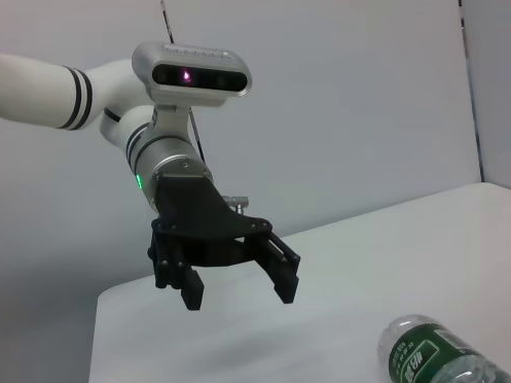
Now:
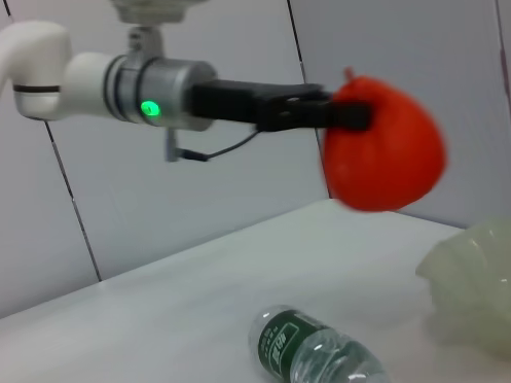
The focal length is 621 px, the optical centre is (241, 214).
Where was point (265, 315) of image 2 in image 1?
[400, 324]
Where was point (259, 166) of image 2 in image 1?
[405, 142]
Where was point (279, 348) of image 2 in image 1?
[413, 368]
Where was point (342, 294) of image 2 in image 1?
[491, 303]
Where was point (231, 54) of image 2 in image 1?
[385, 18]
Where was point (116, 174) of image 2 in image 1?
[251, 144]
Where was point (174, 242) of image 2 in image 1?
[305, 218]
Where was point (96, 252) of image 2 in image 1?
hidden
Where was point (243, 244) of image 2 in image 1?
[379, 228]
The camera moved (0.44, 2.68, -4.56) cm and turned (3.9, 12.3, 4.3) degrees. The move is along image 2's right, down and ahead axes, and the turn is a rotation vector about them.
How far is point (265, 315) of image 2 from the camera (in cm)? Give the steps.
In image 1: (400, 324)
Lens distortion: small
Without the rotation = (400, 324) rotated by (-3.9, -12.3, -4.3) degrees = (274, 357)
Parallax in y = 357 − 315 = 42 px
Pixels from centre = 357 − 214 = 143 px
Depth = (focal length × move down − pixels from centre × move ahead) / parallax = (621 × 2.68 − 143 × (-4.56)) / 42 = (1664.28 − (-652.08)) / 42 = 2316.36 / 42 = 55.2 cm
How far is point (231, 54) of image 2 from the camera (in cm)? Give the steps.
In image 1: (385, 18)
Lens distortion: small
Without the rotation = (385, 18) rotated by (-3.9, -12.3, -4.3) degrees = (235, 63)
Parallax in y = 63 − 54 = 9 px, too small to triangulate
Depth ≈ 96.3 cm
